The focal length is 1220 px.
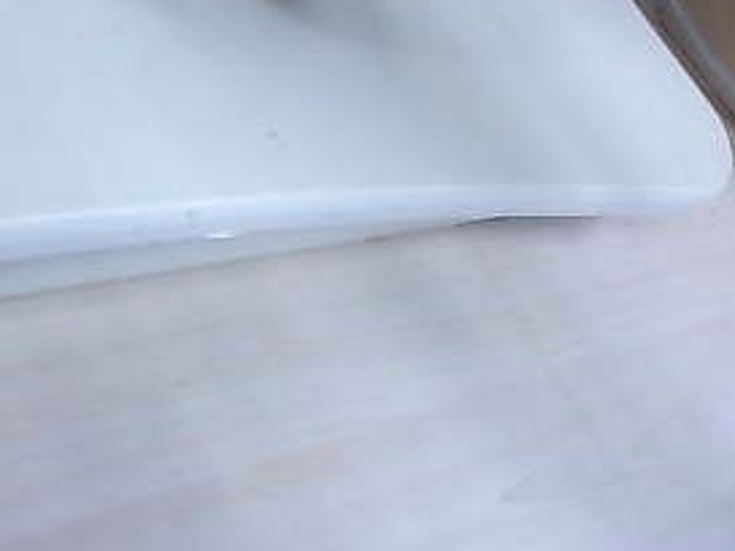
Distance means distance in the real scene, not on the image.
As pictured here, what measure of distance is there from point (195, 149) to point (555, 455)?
0.18 m

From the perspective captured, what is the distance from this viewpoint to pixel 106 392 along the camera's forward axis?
0.36 m

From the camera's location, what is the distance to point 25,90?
335 mm

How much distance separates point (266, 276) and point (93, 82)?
102 mm

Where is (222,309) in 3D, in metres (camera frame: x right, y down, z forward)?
(-0.048, 0.011, 0.405)

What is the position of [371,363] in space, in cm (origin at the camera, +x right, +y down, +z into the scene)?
(0.1, 3.1, 42.7)

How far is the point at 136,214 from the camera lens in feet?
1.09

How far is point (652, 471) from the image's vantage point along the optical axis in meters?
0.47

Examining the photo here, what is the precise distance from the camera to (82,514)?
334 millimetres

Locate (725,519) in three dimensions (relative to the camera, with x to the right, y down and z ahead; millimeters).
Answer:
(140, 96, 481)

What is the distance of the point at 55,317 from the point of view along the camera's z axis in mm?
367

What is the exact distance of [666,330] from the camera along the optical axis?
0.54 metres

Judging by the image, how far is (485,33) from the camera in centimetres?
48.1

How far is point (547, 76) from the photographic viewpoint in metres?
0.49

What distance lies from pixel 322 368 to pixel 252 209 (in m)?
0.08

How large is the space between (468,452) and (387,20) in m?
0.16
